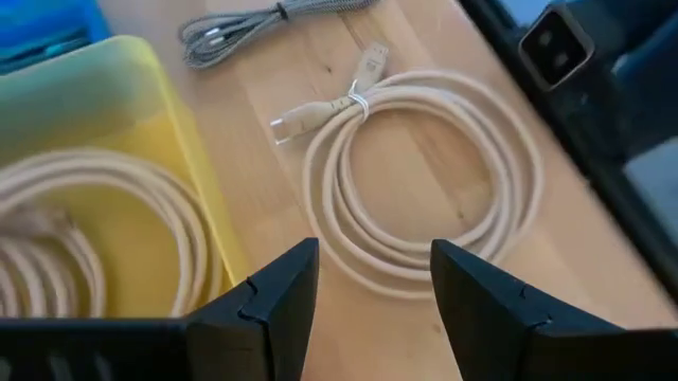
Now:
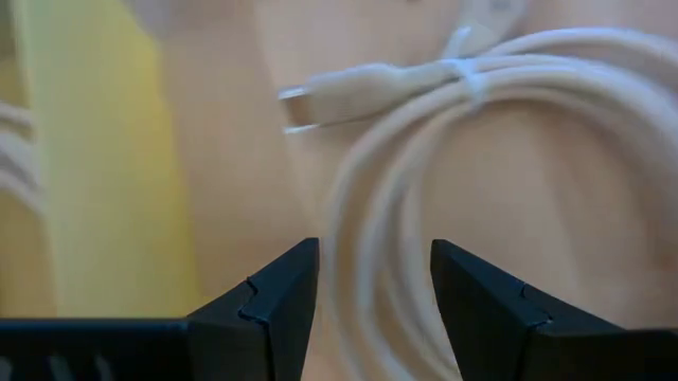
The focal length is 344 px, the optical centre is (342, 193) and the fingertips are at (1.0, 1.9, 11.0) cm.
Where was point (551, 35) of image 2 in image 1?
[401, 75]
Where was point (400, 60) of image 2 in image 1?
[325, 99]
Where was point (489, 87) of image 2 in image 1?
[373, 104]
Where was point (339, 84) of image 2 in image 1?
[297, 114]
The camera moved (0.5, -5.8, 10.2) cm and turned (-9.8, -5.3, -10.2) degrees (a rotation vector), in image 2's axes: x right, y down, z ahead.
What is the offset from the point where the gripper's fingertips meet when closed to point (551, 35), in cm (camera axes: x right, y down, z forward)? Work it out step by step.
Match in image 1: (401, 75)
Lens distortion: small
With the camera's turn undone = (401, 75) rotated by (9.8, 5.3, 10.2) degrees = (468, 18)
Disparity in x = 468 − 551 = -83 px
Pixels from centre = 468 − 342 = 126 px
Depth = (focal length × move right − pixels from centre × move ahead) ÷ disparity = (344 × 0.5 − 126 × 10.2) ÷ (-83) = (172 − 1285.2) ÷ (-83) = -1113.2 ÷ (-83) = 13.4 cm
Right of the camera = (x − centre x) × depth ÷ focal length = (551 − 342) × 13.4 ÷ 344 = 8.1 cm
Down from the camera = (y − centre y) × depth ÷ focal length = (35 − 193) × 13.4 ÷ 344 = -6.2 cm
From the fingertips = (right, down, depth) − fingertips = (8.1, -6.2, 13.4) − (1.0, 1.9, 11.0) = (7.1, -8.1, 2.4) cm
Between the fingers? no
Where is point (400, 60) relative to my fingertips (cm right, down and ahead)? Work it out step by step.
Match in image 1: (325, 99)
Lens distortion: small
With the camera's turn undone = (325, 99) rotated by (9.8, 5.3, 10.2) degrees = (380, 33)
Disparity in y = 33 − 60 = -27 px
Pixels from centre = 33 − 193 = -160 px
Depth = (focal length × move down − pixels from centre × move ahead) ÷ disparity = (344 × (-5.8) − (-160) × 10.2) ÷ (-27) = (-1995.2 − (-1632)) ÷ (-27) = -363.2 ÷ (-27) = 13.5 cm
Right of the camera = (x − centre x) × depth ÷ focal length = (400 − 342) × 13.5 ÷ 344 = 2.3 cm
Down from the camera = (y − centre y) × depth ÷ focal length = (60 − 193) × 13.5 ÷ 344 = -5.2 cm
From the fingertips = (right, down, depth) − fingertips = (2.3, -5.2, 13.5) − (1.0, 1.9, 11.0) = (1.3, -7.1, 2.5) cm
Between the fingers? no
